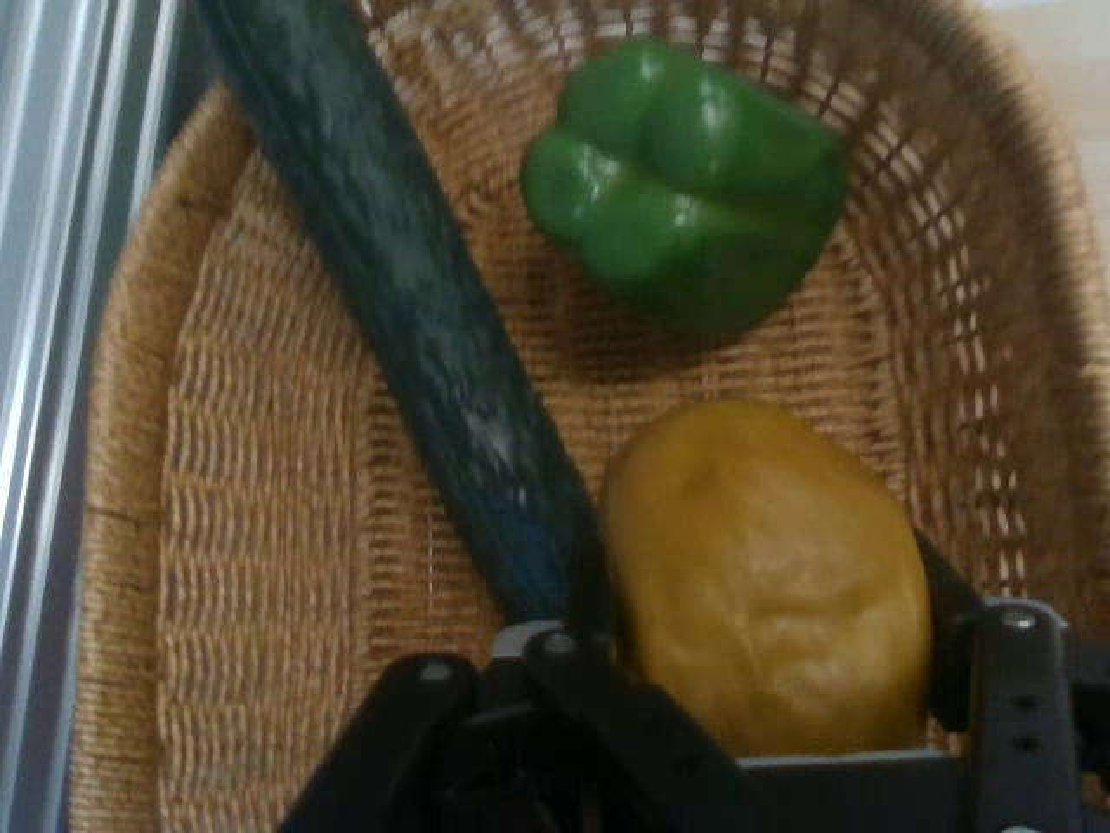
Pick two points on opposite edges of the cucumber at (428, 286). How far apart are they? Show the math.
True size ≈ 3.4 cm
Edge pixels: (358, 322), (474, 264)
Apparent size = sqrt((474 - 358)^2 + (322 - 264)^2) = 130 px
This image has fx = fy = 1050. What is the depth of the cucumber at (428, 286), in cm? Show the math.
Distance = focal length * true size / apparent size = 1050 * 3.4 / 130 = 27.5 cm
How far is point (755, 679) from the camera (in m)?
0.144
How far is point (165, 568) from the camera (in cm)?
30.9
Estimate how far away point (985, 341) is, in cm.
26.2
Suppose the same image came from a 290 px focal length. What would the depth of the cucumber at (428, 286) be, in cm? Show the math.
Distance = focal length * true size / apparent size = 290 * 3.4 / 130 = 7.6 cm
